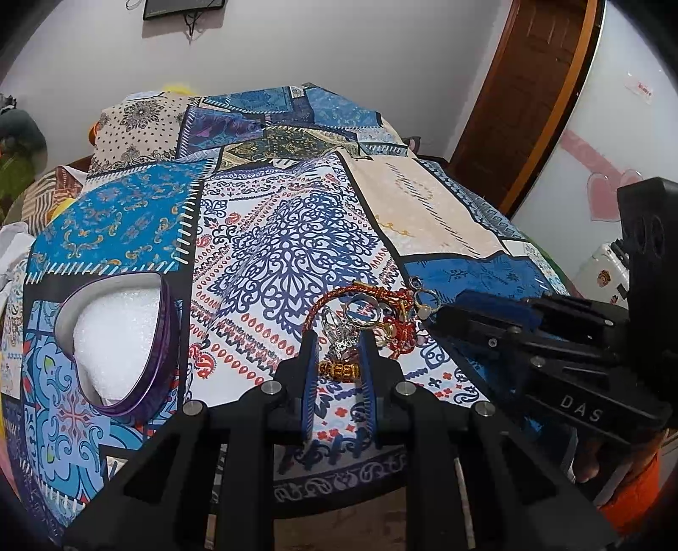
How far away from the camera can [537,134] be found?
1.128 m

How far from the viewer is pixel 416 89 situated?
1427 millimetres

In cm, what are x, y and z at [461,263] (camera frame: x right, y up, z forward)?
(10.0, 0.8, 19.8)

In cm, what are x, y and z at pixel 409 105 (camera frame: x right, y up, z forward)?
(49.7, 119.1, 152.8)

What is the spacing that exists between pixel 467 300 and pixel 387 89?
1745mm

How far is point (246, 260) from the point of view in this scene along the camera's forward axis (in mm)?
181

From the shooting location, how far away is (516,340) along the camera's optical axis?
0.087m

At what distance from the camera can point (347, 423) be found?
98 millimetres

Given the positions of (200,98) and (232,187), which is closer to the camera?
(232,187)

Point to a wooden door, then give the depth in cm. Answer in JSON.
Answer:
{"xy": [521, 98], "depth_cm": 116.0}

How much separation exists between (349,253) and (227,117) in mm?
540

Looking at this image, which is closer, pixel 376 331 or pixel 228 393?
pixel 228 393

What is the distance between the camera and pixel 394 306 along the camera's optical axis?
0.509ft

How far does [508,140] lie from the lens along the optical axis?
1386 mm

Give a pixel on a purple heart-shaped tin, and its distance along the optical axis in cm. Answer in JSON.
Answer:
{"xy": [123, 339], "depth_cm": 11.9}

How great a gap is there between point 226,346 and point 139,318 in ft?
0.243

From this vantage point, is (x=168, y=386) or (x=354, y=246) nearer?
(x=168, y=386)

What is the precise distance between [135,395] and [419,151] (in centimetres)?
226.3

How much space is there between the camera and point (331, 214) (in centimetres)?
19.9
